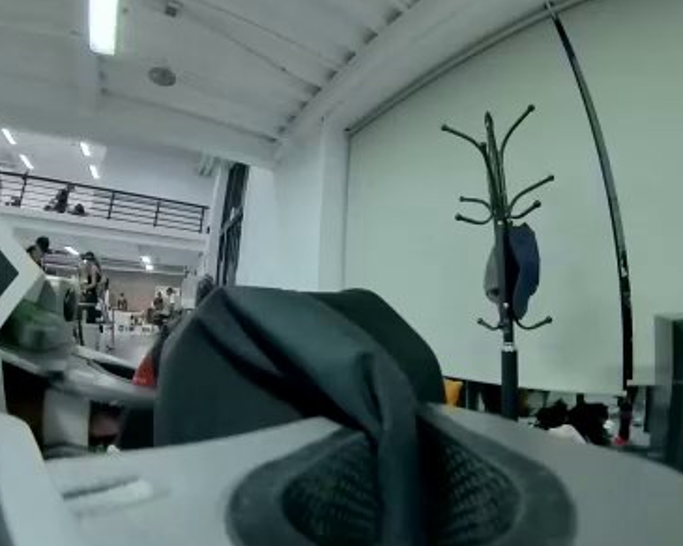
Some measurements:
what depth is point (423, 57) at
Around 146.9 cm.

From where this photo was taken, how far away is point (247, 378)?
Around 11.9 cm.

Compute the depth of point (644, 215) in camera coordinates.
Around 60.5 cm.

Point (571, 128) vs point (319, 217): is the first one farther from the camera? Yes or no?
No.

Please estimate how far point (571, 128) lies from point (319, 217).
Around 170.3 cm.

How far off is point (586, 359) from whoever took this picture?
Around 75.2 cm.

